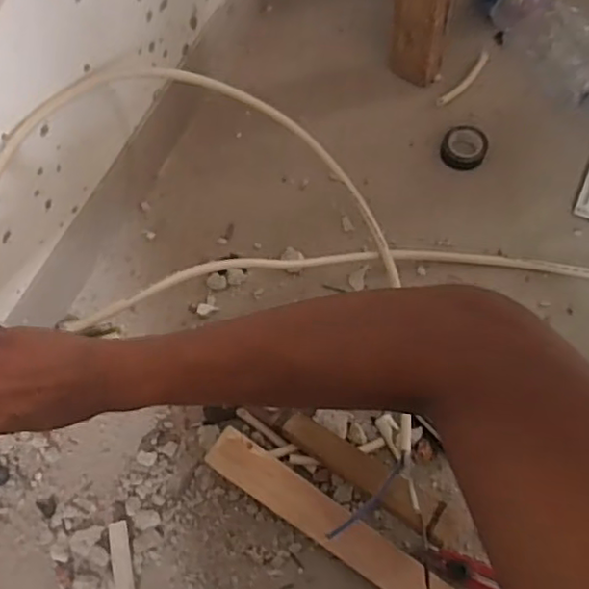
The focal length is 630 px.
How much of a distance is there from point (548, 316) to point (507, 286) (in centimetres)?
5.9

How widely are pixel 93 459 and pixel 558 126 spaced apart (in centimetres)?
71.9

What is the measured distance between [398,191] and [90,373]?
53.8 centimetres

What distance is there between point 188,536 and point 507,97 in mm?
702

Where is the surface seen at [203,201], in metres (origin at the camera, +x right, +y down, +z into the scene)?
(-0.122, -0.119, 0.834)

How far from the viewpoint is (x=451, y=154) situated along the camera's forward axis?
827 mm

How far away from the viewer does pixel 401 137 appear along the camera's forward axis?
87.8 cm

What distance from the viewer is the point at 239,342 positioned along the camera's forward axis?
38.5cm

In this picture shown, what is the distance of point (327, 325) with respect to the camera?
1.174ft

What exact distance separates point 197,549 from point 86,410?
11.73 inches

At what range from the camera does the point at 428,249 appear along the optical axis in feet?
2.652

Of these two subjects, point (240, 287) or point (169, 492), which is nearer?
point (169, 492)

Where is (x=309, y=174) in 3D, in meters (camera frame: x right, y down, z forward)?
(0.017, -0.153, 0.843)

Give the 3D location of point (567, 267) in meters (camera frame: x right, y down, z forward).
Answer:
(0.327, -0.029, 0.780)

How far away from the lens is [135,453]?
69.8 cm

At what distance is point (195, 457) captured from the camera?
0.694 metres

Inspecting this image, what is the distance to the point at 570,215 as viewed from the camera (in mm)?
822

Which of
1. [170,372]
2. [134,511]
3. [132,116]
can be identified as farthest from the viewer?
[132,116]

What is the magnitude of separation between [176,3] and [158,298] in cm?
33.9

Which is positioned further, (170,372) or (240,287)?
(240,287)

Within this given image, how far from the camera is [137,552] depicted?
64.8 centimetres

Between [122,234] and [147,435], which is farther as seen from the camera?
[122,234]

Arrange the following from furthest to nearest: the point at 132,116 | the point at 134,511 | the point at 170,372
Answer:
the point at 132,116 → the point at 134,511 → the point at 170,372
